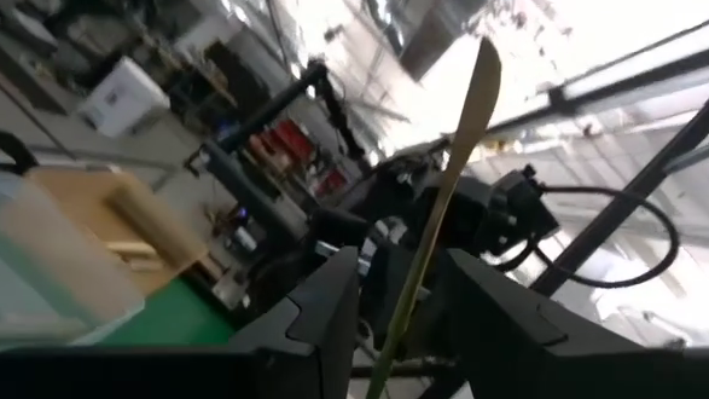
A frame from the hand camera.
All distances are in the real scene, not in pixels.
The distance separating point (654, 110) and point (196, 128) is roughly 14.9ft.
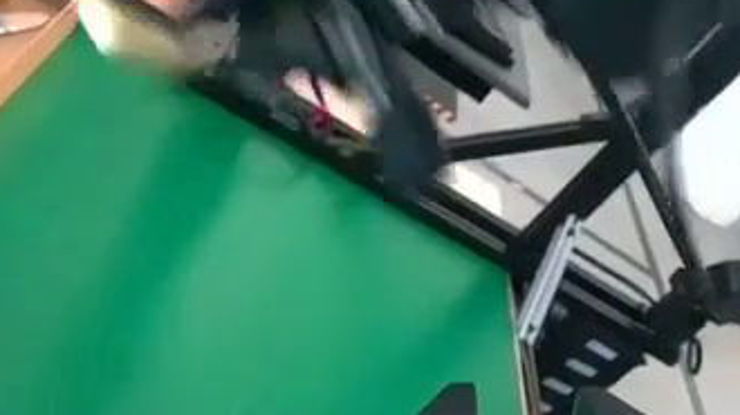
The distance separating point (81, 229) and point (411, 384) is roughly 0.9ft.
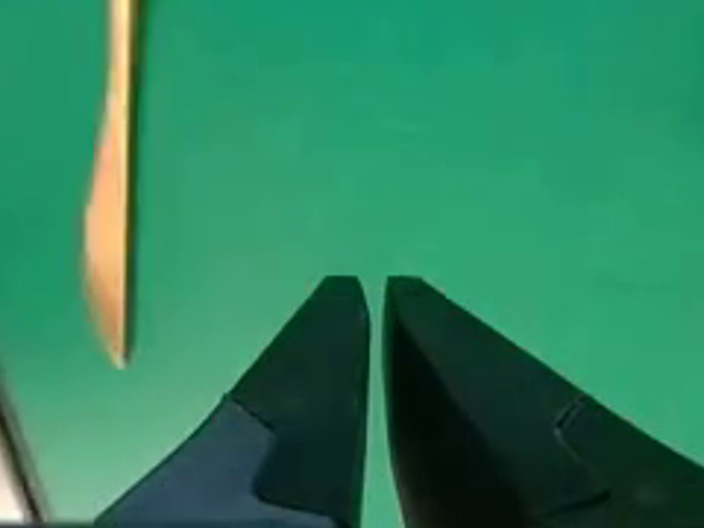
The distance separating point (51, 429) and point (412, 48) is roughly 0.6ft.
